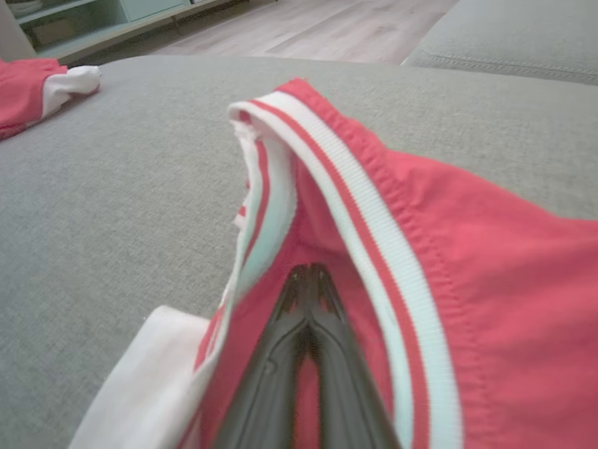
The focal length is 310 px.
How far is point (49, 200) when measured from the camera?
189mm

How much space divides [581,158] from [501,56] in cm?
32.8

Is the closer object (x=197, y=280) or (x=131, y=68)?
(x=197, y=280)

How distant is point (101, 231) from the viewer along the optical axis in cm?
15.9

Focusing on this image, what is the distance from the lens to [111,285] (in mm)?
133

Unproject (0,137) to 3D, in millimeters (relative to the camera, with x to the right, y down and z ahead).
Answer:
(-267, -78, 275)

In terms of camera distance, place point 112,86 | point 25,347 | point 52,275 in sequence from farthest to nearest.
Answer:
point 112,86
point 52,275
point 25,347

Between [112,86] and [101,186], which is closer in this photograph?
[101,186]

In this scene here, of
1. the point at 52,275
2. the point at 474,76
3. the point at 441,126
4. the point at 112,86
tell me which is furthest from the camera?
the point at 112,86

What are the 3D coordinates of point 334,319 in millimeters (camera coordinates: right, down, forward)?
(9, 24, 74)

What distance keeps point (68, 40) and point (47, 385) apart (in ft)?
7.087

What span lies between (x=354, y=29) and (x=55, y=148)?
1933 mm

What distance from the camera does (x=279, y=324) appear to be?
0.075 m

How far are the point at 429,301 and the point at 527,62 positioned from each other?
44.3cm

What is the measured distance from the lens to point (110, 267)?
0.459 ft

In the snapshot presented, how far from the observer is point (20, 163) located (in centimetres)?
23.4

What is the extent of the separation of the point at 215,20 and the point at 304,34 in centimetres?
96.2

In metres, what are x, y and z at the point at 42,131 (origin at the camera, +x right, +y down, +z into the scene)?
(-0.223, -0.080, 0.270)

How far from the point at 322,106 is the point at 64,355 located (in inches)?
5.24

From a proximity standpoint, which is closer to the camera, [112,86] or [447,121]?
[447,121]

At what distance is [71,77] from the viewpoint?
0.973 feet

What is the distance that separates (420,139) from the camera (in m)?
0.173

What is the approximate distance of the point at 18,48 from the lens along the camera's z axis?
1.510 meters
